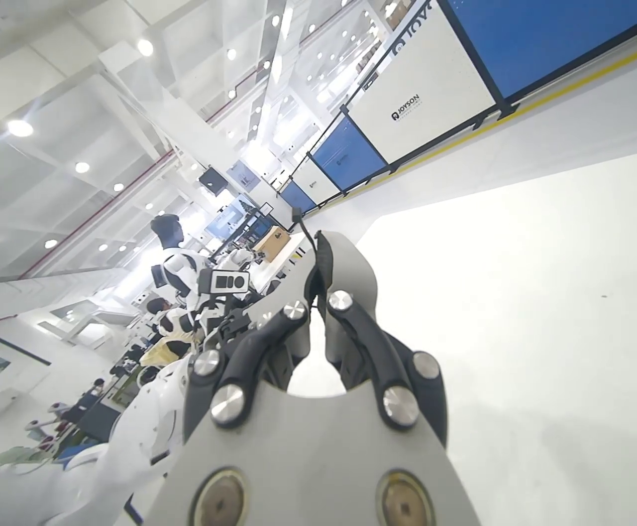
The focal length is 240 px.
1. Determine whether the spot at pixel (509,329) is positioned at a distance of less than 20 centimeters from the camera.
no
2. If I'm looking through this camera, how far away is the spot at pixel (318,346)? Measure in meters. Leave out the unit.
0.514
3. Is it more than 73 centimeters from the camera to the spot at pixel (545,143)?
yes
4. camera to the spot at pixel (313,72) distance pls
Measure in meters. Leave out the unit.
5.621
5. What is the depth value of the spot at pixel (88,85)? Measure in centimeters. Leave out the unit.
301.5
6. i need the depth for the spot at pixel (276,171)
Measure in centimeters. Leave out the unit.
602.0
